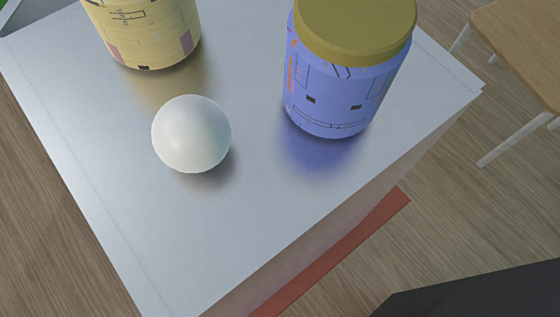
Query: How much extra depth does the ball at x=191, y=133 have over the jar at x=345, y=48 (mm)? Roughly is fine. Answer in a sentence.
Result: The offset in depth of the ball at x=191, y=133 relative to the jar at x=345, y=48 is 36 millimetres.
Query: How much extra depth does the spot at x=448, y=16 have over the spot at x=26, y=13 (mm)? Roughly is fine. Answer in a sentence.
Result: The offset in depth of the spot at x=448, y=16 relative to the spot at x=26, y=13 is 1503 millimetres.
Query: How much extra depth does the spot at x=76, y=215 have over the spot at x=282, y=7 (mm)? Roughly is fine. Answer in a sentence.
Result: The offset in depth of the spot at x=76, y=215 relative to the spot at x=282, y=7 is 1069 millimetres.
Query: How much extra depth does the spot at x=111, y=266 have over the spot at x=282, y=228 (mm)? Roughly is fine. Answer in a sentence.
Result: The offset in depth of the spot at x=111, y=266 relative to the spot at x=282, y=228 is 1084 millimetres.
Query: In this picture, how far from the camera is the spot at x=202, y=75 (mm)? Roughly is fine. Answer in a sentence.
Result: The spot at x=202, y=75 appears at a camera distance of 328 millimetres.
Query: Find the real distance, not the image one, between the ball at x=191, y=133 and the spot at x=111, y=266. [mm] Roughly is fine. Answer in a sentence.
Result: The straight-line distance between the ball at x=191, y=133 and the spot at x=111, y=266 is 1307 millimetres.
